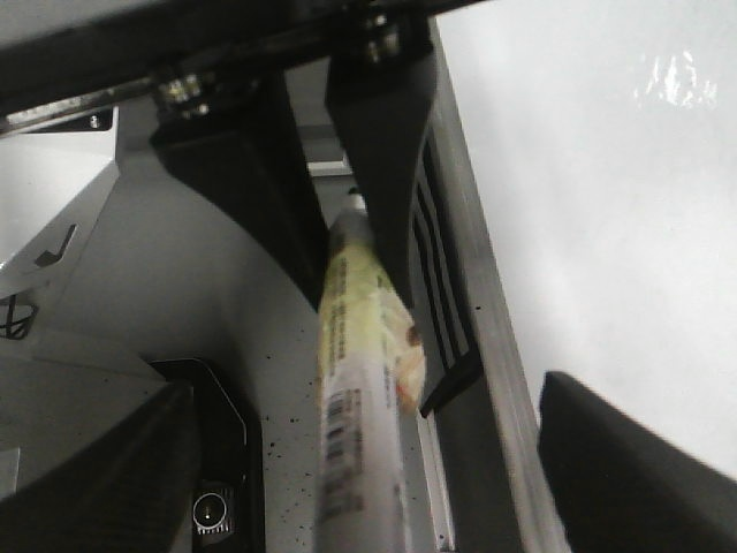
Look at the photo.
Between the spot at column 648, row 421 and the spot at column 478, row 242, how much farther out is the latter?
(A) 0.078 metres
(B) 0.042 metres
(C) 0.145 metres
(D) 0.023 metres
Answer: A
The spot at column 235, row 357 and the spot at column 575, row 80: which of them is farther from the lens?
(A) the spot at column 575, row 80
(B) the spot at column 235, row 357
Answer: B
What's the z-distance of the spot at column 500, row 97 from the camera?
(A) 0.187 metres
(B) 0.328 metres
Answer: B
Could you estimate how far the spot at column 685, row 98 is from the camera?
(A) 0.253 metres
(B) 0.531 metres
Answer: A
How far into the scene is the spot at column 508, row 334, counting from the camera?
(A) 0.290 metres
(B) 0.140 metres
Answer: A
